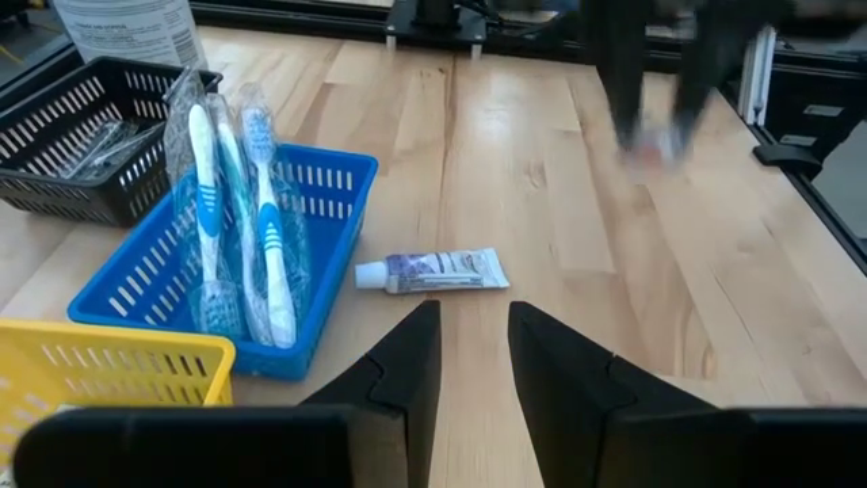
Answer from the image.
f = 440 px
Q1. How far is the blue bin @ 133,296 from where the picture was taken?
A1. Somewhere near 23.1cm.

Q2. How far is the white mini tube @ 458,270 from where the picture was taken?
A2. Somewhere near 28.9cm.

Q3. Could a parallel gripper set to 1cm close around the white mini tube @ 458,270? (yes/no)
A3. No

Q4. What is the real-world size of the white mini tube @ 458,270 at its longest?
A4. Estimated 9.8cm.

